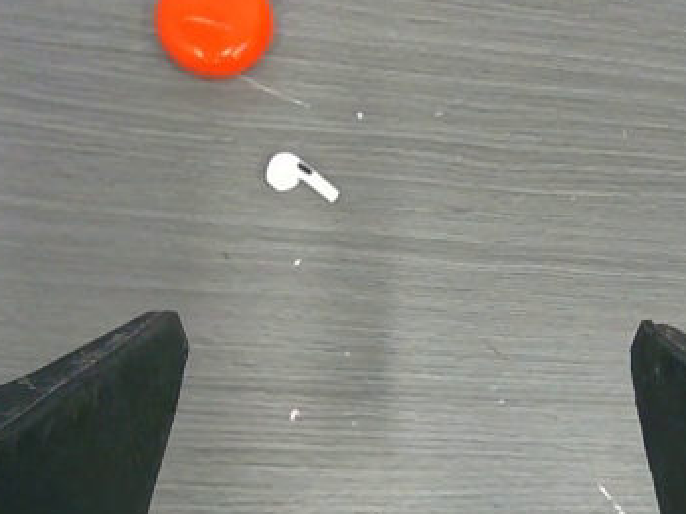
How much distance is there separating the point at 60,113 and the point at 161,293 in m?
0.09

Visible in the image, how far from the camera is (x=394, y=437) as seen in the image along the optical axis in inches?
13.23

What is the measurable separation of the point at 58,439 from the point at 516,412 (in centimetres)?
27.0

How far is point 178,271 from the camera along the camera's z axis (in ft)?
1.10

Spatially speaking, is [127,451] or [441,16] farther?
[441,16]

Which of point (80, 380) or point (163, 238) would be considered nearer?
point (80, 380)

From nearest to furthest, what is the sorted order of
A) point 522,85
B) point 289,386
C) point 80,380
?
point 80,380 < point 289,386 < point 522,85

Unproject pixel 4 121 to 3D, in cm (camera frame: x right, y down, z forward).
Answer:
(-14.1, -5.7, 33.7)

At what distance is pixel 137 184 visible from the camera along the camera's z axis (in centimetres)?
33.9

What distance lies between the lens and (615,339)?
35.0 cm

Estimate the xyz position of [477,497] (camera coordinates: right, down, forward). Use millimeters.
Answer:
(59, 105, 336)

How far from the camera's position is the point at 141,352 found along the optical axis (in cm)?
13.1

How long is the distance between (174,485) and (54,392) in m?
0.23

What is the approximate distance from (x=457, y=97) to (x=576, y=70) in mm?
62

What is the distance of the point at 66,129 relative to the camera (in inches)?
13.35

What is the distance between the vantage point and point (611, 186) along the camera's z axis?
0.36 metres

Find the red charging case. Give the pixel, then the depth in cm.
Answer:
(214, 16), 32.9 cm

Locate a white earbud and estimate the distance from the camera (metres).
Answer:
(301, 176), 0.334 metres

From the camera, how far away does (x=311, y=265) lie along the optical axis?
34.1cm
